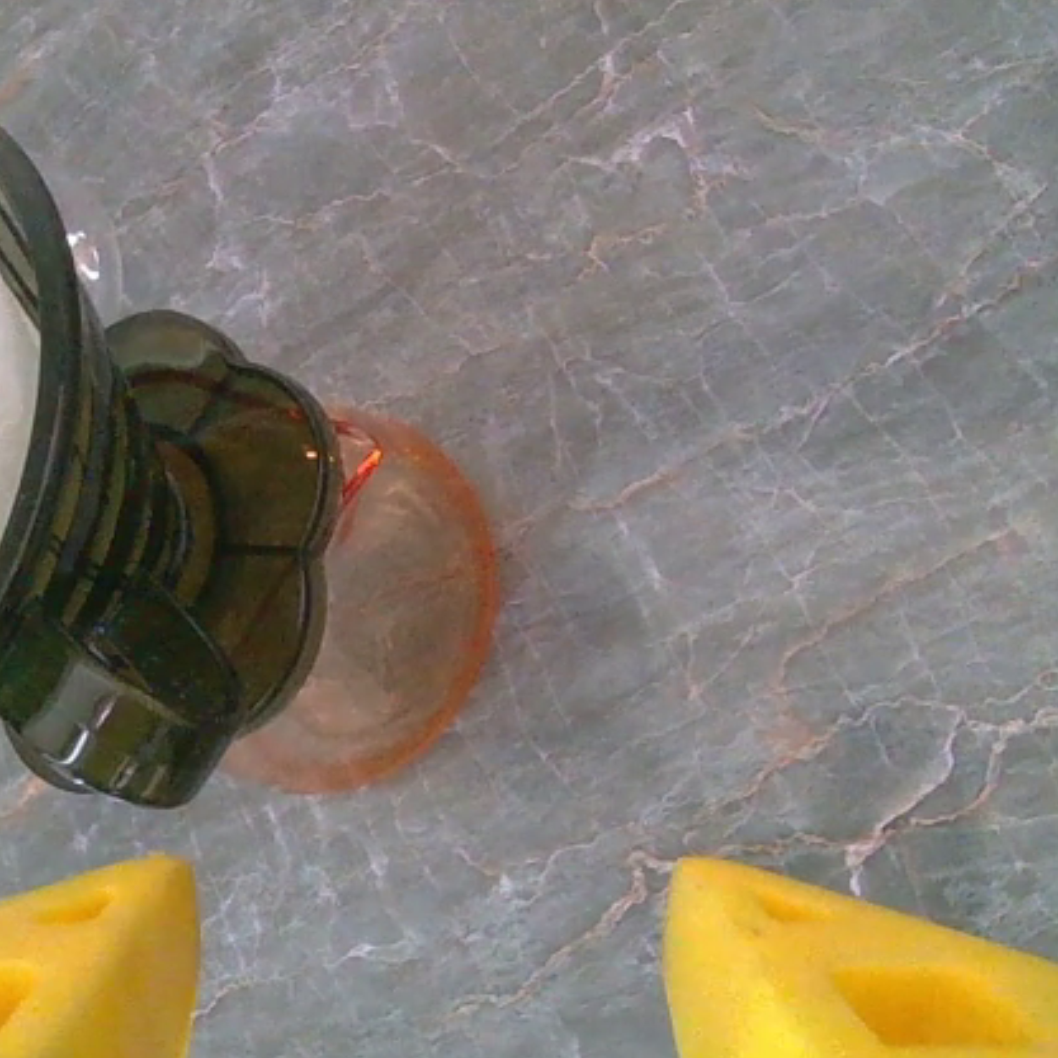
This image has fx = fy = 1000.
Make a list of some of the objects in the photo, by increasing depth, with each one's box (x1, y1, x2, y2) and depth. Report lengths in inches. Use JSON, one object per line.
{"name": "clear plastic object", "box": [223, 408, 500, 794], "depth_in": 10.9}
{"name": "clear plastic object", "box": [43, 165, 124, 325], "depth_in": 14.1}

